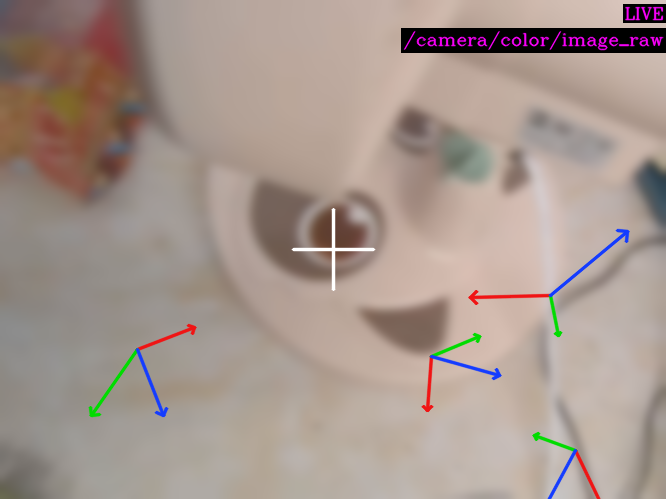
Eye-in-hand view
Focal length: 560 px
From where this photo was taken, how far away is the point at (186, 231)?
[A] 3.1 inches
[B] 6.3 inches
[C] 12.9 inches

[C] 12.9 inches

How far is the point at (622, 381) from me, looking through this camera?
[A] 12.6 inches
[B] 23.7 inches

[A] 12.6 inches

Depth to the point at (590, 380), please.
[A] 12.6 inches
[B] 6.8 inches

[A] 12.6 inches

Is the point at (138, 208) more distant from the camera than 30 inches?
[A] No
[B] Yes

[A] No

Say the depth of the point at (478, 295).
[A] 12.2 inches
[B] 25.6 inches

[A] 12.2 inches

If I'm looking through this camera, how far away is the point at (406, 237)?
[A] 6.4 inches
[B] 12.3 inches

[B] 12.3 inches

